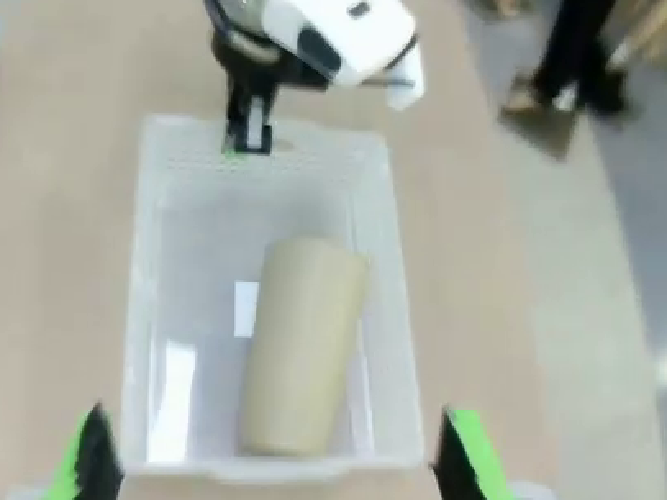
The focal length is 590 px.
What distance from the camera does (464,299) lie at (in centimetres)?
56.1

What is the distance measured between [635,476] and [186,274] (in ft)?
5.02

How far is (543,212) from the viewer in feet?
6.00

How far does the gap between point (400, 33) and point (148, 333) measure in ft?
1.01

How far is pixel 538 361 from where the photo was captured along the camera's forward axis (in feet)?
1.81

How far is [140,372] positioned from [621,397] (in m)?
1.55

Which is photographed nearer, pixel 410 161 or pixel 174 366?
pixel 174 366

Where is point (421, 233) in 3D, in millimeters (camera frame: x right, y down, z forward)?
(88, -16, 584)

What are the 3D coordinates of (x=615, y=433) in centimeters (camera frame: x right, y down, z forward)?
(81.9, 52.1, 152.2)

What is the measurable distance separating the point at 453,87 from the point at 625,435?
131.1 centimetres

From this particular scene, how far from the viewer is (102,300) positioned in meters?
0.47

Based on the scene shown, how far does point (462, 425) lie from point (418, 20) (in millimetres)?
709

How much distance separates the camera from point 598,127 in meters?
2.12

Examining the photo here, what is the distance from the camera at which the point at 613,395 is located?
5.188 feet

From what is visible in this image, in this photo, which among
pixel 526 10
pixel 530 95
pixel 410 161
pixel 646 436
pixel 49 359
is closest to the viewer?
pixel 49 359

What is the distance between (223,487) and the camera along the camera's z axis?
1.405 feet

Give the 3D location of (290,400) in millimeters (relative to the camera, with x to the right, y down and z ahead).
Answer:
(-28, 103, 398)

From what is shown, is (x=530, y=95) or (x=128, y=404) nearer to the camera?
(x=128, y=404)

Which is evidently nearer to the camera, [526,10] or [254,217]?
[254,217]

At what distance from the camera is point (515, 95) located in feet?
6.53

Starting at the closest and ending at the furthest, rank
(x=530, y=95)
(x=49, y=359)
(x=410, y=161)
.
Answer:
(x=49, y=359) → (x=410, y=161) → (x=530, y=95)

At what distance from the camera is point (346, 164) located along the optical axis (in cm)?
57.7

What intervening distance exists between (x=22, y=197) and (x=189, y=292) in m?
0.19
